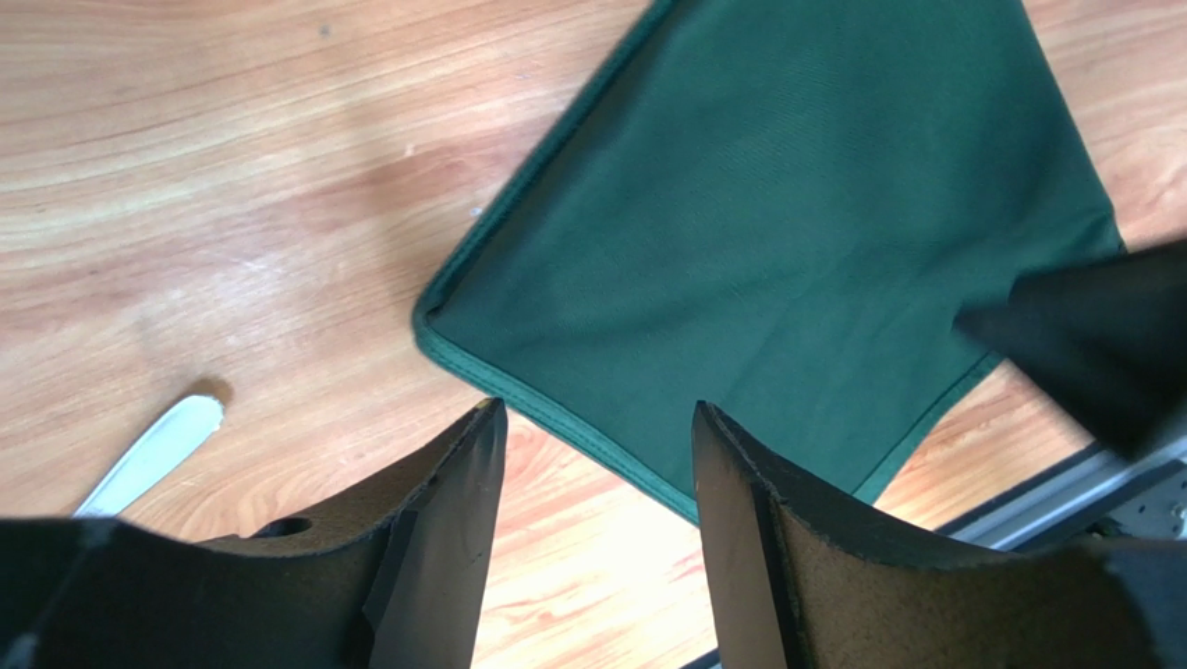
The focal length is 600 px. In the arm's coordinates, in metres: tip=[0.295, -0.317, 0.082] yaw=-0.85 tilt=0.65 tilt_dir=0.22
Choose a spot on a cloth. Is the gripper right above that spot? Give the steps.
Cloth: at (805, 177)
Spot straight below the gripper: (528, 328)
Error right in the picture ≈ 0.113 m
Error up in the picture ≈ 0.051 m
Picture right, in the arm's axes = (cos(yaw), sin(yaw)) = (cos(-0.85), sin(-0.85)) = (0.660, -0.751)
Picture up, in the arm's axes = (-sin(yaw), cos(yaw)) = (0.751, 0.660)
Move = error right · picture right + error up · picture up = 0.113 · (0.660, -0.751) + 0.051 · (0.751, 0.660) = (0.113, -0.051) m
Goal = tip + move = (0.295, -0.317) + (0.113, -0.051) = (0.408, -0.368) m
Distance to move = √(0.113² + (-0.051)²) = 0.124 m
Lined up (within 0.02 m)? 0.124 ≥ 0.02, so no
